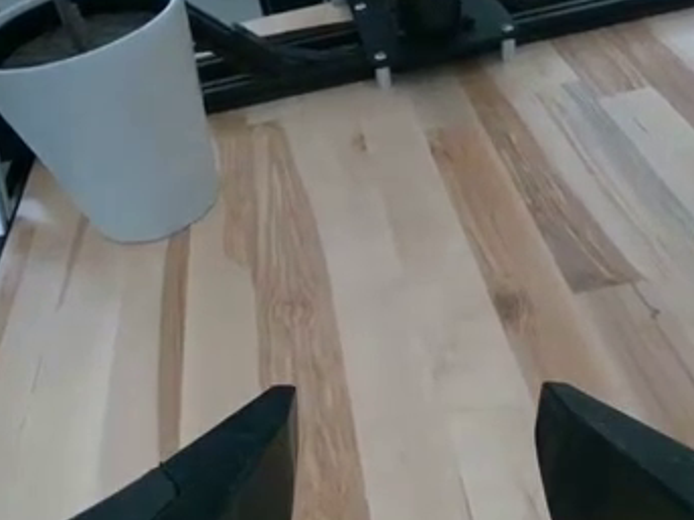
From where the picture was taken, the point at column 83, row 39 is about 415 millimeters away.
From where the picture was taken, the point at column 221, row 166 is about 521 millimeters away.
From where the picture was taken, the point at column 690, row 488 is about 66 millimeters away.
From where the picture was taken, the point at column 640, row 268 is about 366 millimeters away.
